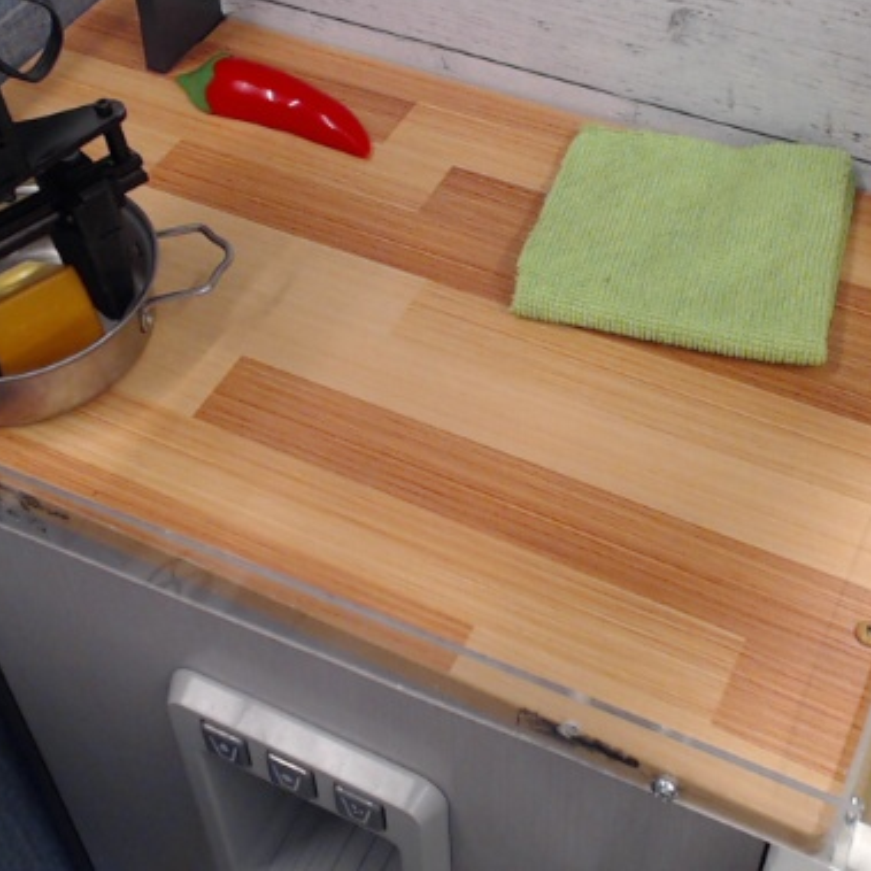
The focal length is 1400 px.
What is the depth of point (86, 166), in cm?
44.2
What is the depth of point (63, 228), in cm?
46.3
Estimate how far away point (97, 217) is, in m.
0.443
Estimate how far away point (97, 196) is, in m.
0.439
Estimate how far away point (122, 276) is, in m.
0.460
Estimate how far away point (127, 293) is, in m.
0.465
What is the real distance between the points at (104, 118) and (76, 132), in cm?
1.0
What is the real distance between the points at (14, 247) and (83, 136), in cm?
4.1
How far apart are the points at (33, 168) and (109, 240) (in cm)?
3.7
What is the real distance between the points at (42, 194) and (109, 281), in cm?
3.5
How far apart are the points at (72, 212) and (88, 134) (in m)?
0.025
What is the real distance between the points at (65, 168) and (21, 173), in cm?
2.1
